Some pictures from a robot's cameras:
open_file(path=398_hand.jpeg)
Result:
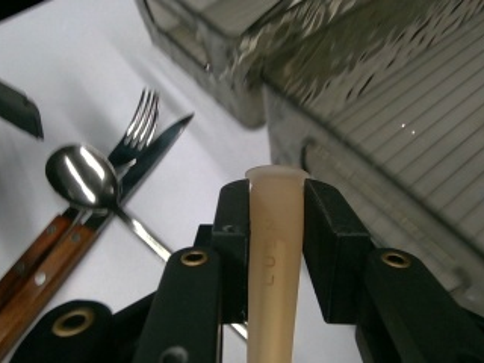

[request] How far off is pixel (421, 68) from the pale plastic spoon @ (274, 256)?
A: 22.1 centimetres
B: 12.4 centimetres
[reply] A: 22.1 centimetres
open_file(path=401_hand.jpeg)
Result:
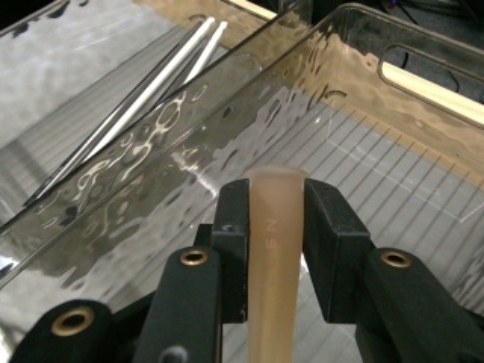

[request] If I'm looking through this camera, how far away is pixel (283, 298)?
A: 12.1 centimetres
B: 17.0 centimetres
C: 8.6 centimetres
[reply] C: 8.6 centimetres
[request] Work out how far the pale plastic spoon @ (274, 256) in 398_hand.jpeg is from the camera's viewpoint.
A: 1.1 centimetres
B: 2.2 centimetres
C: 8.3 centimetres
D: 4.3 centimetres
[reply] C: 8.3 centimetres
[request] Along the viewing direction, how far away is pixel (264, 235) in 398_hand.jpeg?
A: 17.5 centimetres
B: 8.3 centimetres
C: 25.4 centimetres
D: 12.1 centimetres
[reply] B: 8.3 centimetres
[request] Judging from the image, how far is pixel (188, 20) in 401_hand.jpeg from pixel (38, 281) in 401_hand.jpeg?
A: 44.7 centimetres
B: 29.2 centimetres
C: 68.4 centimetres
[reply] B: 29.2 centimetres
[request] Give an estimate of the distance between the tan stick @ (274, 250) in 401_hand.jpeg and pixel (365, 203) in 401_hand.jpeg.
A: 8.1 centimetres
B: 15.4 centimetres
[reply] B: 15.4 centimetres
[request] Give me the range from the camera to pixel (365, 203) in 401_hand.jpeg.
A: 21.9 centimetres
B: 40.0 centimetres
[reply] A: 21.9 centimetres
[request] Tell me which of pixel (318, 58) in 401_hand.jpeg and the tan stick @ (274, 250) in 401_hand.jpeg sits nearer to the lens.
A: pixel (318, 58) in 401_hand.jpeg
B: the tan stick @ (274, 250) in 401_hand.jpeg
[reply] B: the tan stick @ (274, 250) in 401_hand.jpeg
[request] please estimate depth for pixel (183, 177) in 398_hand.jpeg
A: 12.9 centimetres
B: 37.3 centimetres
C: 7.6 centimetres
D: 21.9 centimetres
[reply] D: 21.9 centimetres
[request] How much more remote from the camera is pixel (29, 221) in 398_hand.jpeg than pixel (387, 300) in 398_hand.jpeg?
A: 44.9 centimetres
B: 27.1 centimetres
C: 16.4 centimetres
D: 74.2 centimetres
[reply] C: 16.4 centimetres
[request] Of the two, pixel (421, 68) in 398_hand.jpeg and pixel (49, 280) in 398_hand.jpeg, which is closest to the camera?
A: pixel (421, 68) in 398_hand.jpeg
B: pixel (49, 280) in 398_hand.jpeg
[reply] B: pixel (49, 280) in 398_hand.jpeg
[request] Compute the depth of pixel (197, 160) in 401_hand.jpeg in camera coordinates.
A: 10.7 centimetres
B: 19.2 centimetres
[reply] B: 19.2 centimetres
